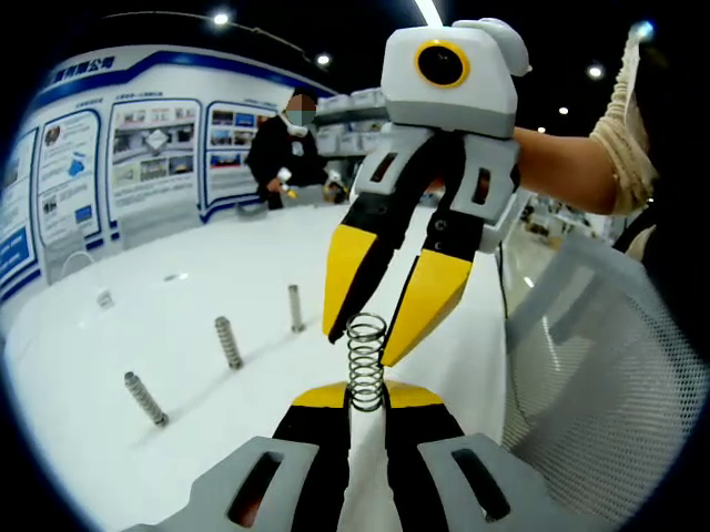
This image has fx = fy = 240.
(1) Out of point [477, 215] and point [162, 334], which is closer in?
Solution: point [477, 215]
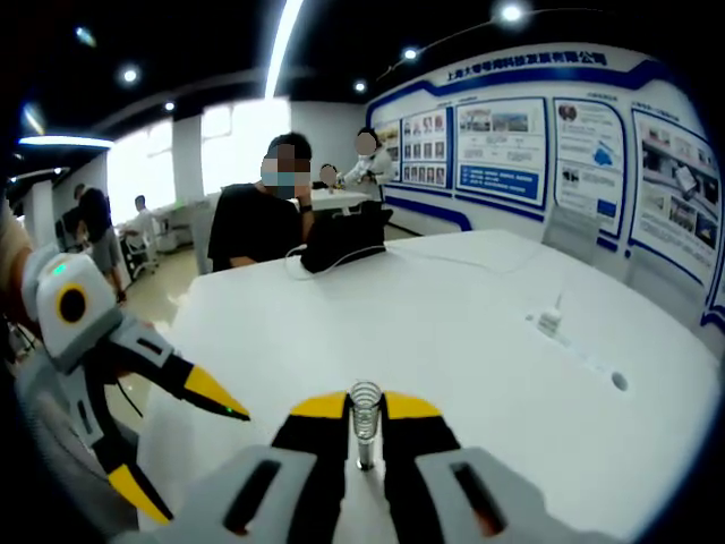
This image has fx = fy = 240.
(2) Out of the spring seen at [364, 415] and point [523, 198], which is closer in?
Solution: spring seen at [364, 415]
